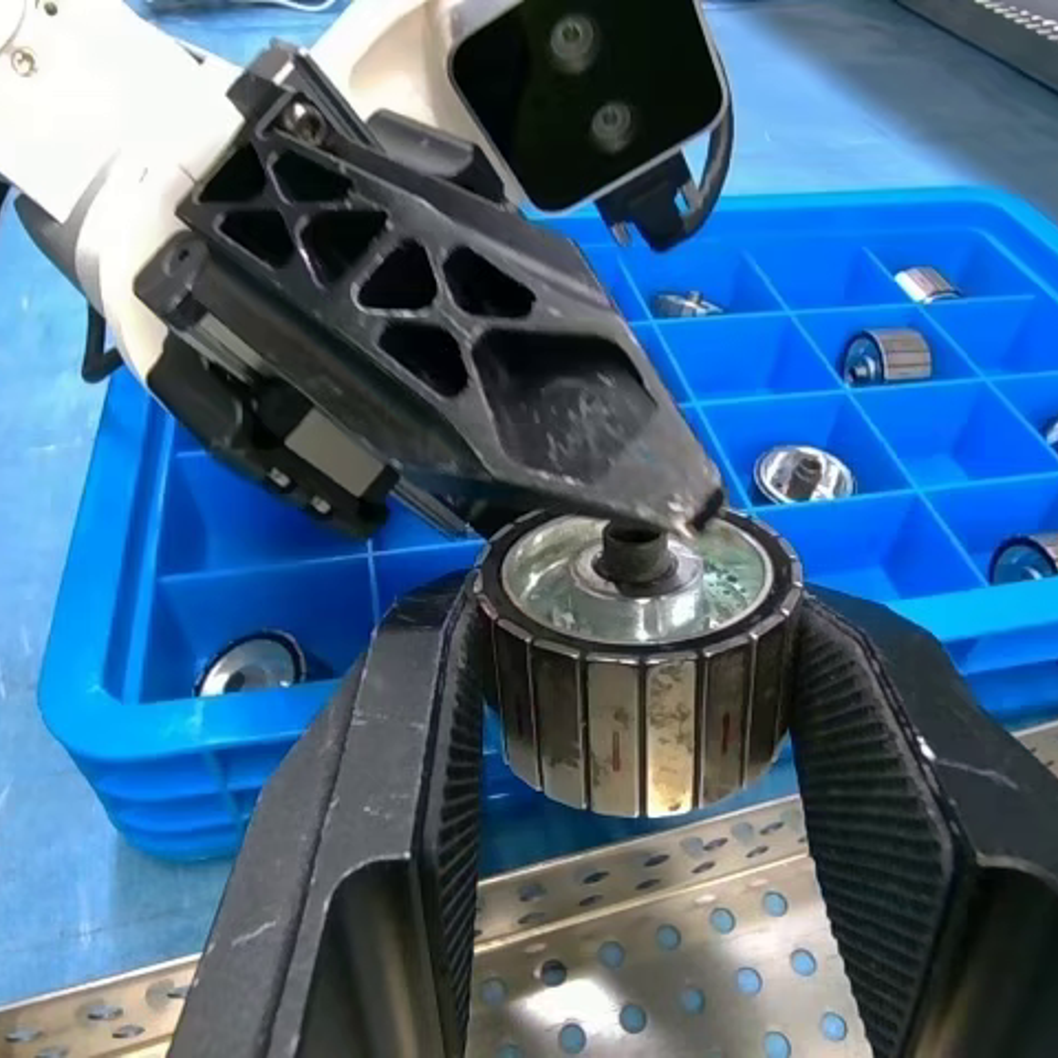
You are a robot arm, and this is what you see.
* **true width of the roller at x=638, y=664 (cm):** 3.0
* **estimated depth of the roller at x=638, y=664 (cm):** 8.0
